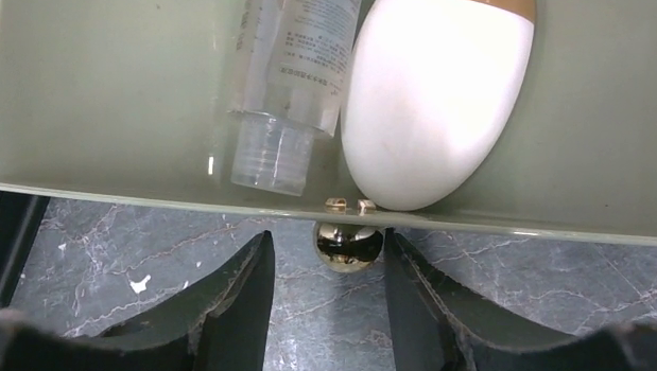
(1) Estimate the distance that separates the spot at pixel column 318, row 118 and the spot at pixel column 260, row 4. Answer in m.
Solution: about 0.044 m
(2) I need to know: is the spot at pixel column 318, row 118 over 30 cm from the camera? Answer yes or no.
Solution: no
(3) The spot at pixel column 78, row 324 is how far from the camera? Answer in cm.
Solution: about 21.8 cm
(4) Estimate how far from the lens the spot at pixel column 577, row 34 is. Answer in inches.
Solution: about 7.5 in
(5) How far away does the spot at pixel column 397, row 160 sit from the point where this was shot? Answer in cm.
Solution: about 16.0 cm
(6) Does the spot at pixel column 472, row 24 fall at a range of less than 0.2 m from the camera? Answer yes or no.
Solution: yes
